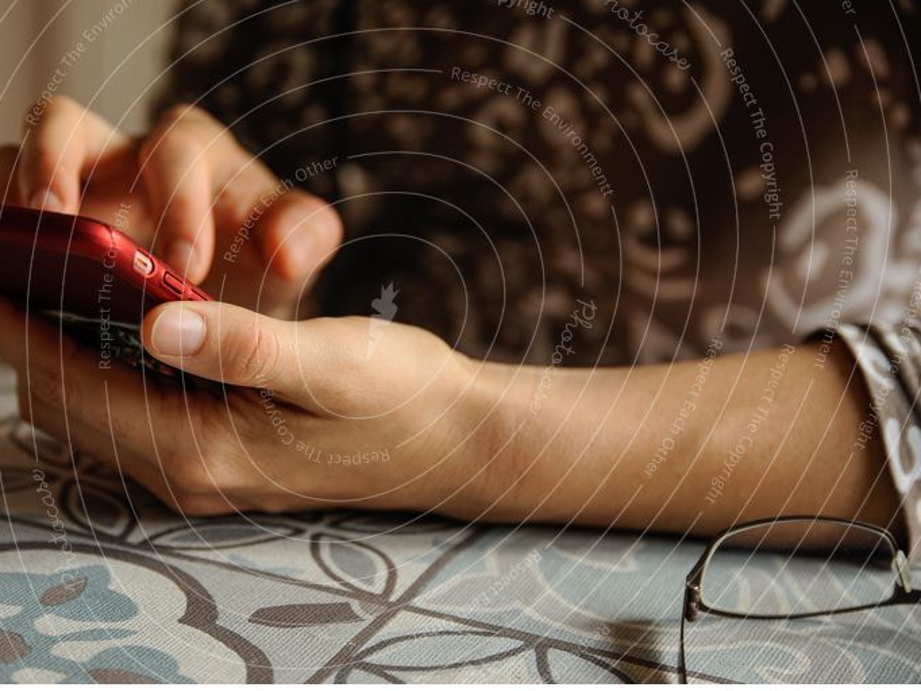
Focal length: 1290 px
[request] Could you estimate how far the red smartphone is from the camera in centimetres?
[reply] 35.4 centimetres
[request] How much further from the lens than the surface at (x=24, y=224) is the surface at (x=771, y=556) in centimetres?
[reply] 6.3 centimetres
[request] Please report the distance between the lens and the glasses lens. Measure in centimetres.
[reply] 39.1 centimetres
[request] Range to the surface at (x=361, y=436) in centimetres?
[reply] 40.6 centimetres
[request] Is the camera more than 16 centimetres away from the surface at (x=211, y=470)? (yes/no)
[reply] yes
[request] Determine the distance from the red smartphone @ (x=47, y=267) to the glasses lens @ (x=798, y=570). Measure in centimetres.
[reply] 23.8 centimetres
[request] What's the spatial distance between the surface at (x=24, y=224) and the surface at (x=361, y=436) in centimetres?
[reply] 12.7 centimetres
[request] Please give distance of the surface at (x=211, y=470) from the surface at (x=771, y=556). Measure in centimetres.
[reply] 17.5 centimetres
